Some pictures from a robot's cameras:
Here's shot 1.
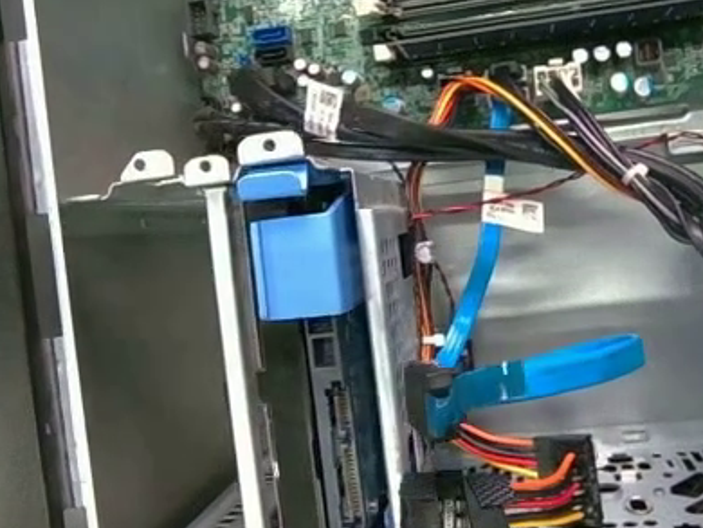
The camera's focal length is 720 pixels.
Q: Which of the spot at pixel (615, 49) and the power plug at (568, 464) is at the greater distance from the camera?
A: the spot at pixel (615, 49)
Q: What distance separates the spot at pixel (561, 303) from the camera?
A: 32.6 cm
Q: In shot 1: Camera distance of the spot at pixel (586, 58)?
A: 28.7 cm
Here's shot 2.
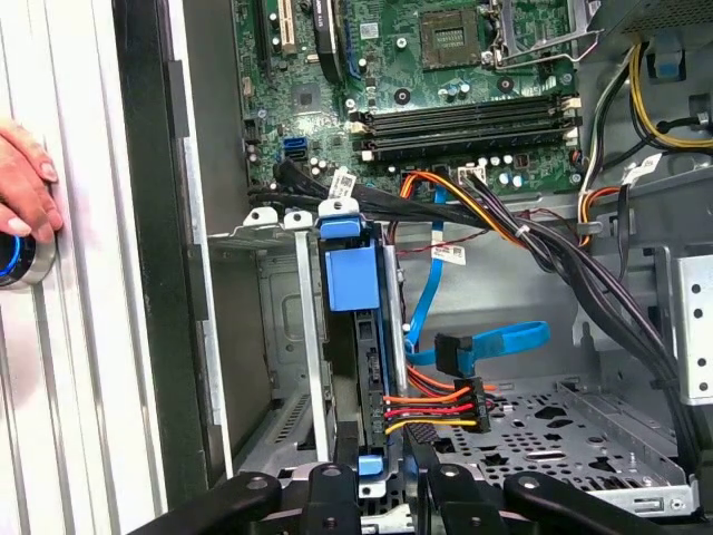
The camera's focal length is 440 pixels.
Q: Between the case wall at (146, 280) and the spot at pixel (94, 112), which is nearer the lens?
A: the case wall at (146, 280)
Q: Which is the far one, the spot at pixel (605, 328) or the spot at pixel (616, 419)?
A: the spot at pixel (616, 419)
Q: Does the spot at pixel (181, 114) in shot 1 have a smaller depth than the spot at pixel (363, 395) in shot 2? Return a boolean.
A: false
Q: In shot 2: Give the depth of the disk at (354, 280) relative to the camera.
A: 19.1 cm
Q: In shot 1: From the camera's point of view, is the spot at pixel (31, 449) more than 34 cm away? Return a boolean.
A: false
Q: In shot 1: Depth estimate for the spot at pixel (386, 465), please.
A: 19.6 cm
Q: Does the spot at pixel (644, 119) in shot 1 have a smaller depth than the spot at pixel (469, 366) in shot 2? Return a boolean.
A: false
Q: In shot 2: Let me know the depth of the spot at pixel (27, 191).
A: 33.2 cm
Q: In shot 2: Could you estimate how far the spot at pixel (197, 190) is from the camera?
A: 18.3 cm
